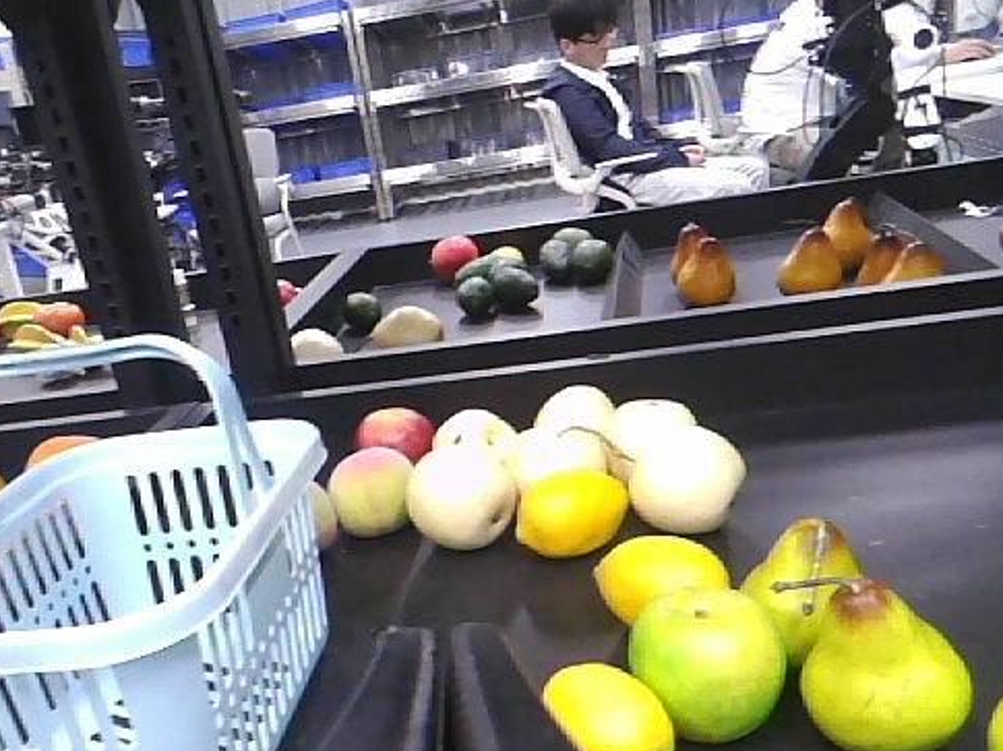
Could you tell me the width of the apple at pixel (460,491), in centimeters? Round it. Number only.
8
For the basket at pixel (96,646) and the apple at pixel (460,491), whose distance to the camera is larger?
apple
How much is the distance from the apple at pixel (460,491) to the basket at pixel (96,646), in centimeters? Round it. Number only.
37
